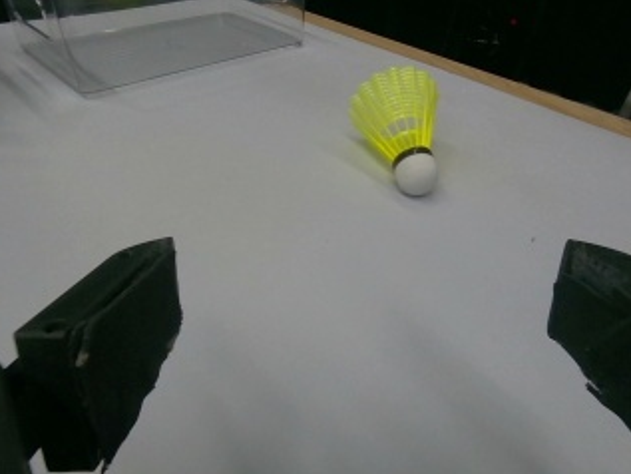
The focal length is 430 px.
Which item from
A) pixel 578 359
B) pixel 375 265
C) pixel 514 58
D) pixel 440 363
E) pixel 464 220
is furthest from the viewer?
pixel 514 58

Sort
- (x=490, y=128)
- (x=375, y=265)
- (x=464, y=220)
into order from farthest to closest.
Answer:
(x=490, y=128)
(x=464, y=220)
(x=375, y=265)

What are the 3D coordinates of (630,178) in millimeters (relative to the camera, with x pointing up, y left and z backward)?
(42, -227, -308)

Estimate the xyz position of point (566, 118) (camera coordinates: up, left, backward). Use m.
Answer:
(0.105, -0.223, -0.380)

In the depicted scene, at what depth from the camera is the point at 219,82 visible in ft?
1.307

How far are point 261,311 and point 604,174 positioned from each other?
0.272 metres

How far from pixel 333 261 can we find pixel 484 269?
8.1cm

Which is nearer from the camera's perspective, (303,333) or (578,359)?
(578,359)

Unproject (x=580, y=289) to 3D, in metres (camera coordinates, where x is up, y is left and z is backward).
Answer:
(-0.010, -0.049, -0.080)

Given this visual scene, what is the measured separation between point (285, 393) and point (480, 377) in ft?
0.269

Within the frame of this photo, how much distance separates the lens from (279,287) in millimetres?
214

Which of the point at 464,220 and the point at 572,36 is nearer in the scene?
the point at 464,220

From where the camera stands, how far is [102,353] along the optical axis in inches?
2.36

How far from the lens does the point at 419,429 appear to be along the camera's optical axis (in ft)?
0.536

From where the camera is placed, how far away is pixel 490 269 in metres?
0.230

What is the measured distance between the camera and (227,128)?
33.4 cm

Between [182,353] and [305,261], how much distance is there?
77 millimetres

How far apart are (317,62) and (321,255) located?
11.35 inches

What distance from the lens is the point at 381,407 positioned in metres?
0.169

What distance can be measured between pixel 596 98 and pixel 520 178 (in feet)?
5.540

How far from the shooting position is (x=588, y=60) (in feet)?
5.298

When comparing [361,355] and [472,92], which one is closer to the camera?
[361,355]

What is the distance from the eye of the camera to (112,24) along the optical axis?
13.47 inches
